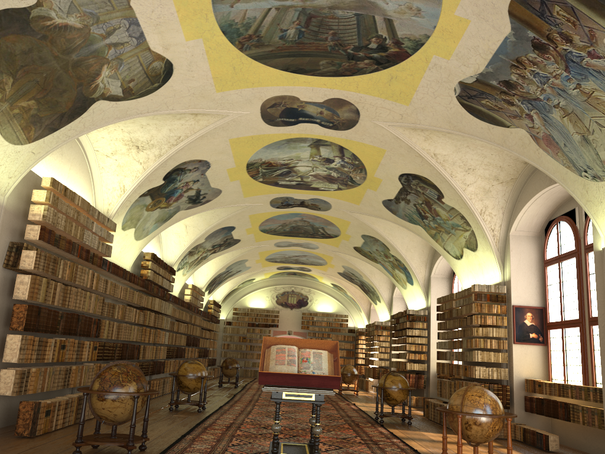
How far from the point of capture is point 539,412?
40.8 ft

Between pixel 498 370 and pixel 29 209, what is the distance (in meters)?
11.6

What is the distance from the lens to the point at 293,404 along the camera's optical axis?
18.2 m

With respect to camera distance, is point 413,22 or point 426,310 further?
point 426,310

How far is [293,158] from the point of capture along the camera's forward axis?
52.0 feet

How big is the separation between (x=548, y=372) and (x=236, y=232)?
566 inches

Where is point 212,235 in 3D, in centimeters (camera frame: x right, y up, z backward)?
(-386, 8, -2244)

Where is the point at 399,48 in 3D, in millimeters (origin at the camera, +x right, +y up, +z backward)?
(1791, 3497, -9712)

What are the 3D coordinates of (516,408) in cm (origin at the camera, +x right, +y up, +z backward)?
(539, -430, -1321)

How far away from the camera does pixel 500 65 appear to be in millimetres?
9062

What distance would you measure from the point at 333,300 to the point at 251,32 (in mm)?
31132

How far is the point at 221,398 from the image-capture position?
62.7 feet

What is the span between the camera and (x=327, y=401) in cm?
2033

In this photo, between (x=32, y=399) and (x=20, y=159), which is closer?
(x=20, y=159)

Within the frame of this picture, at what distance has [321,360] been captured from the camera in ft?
26.9

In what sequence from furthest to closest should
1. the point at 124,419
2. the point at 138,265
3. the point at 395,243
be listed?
1. the point at 395,243
2. the point at 138,265
3. the point at 124,419

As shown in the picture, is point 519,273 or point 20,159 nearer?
point 20,159

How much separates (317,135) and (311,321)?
25676mm

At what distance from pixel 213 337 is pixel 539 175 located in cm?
2558

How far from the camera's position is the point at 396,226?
67.7 feet

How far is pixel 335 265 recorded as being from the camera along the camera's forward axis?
31.3m

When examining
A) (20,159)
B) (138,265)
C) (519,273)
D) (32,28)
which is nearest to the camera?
(32,28)

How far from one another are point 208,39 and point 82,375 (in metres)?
8.14
